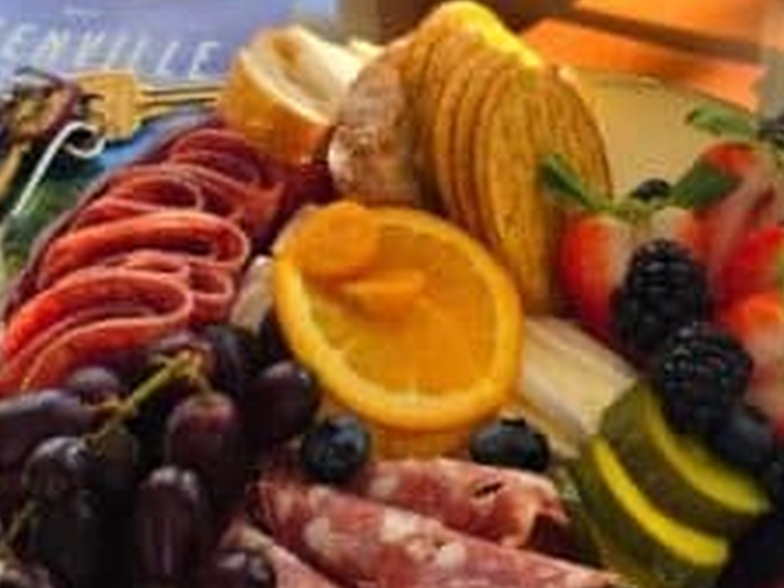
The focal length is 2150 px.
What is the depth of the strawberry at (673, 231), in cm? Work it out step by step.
Edge pixels: (648, 219), (703, 235)
True size ≈ 2.1 cm
Apparent size = sqrt((703 - 648)^2 + (235 - 219)^2) = 57 px
Depth = focal length * true size / apparent size = 2150 * 2.1 / 57 = 79.2 cm
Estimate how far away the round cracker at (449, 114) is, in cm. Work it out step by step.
Edge pixels: (452, 36), (442, 212)
True size ≈ 6.5 cm
Apparent size = sqrt((452 - 442)^2 + (212 - 36)^2) = 176 px
Depth = focal length * true size / apparent size = 2150 * 6.5 / 176 = 79.4 cm
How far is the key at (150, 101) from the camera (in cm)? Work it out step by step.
Edge pixels: (74, 82), (220, 83)
True size ≈ 6.4 cm
Apparent size = sqrt((220 - 74)^2 + (83 - 82)^2) = 146 px
Depth = focal length * true size / apparent size = 2150 * 6.4 / 146 = 94.2 cm
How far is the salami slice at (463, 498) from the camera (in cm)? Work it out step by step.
Edge pixels: (357, 484), (570, 518)
True size ≈ 7.0 cm
Apparent size = sqrt((570 - 357)^2 + (518 - 484)^2) = 216 px
Depth = focal length * true size / apparent size = 2150 * 7.0 / 216 = 69.7 cm
